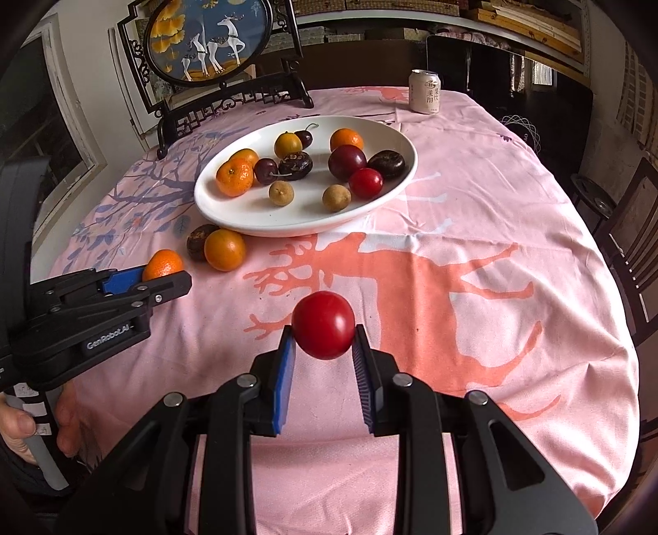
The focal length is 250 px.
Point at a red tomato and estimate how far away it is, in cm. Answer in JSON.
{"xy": [323, 318], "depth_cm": 10.7}
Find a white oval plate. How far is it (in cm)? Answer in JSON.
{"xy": [250, 214], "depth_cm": 24.6}
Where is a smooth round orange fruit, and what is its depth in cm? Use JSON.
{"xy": [225, 250], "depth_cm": 19.5}
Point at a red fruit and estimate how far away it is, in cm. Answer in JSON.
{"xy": [348, 158], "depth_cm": 23.7}
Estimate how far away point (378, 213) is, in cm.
23.2
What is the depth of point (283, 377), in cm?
8.3
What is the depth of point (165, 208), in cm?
30.1
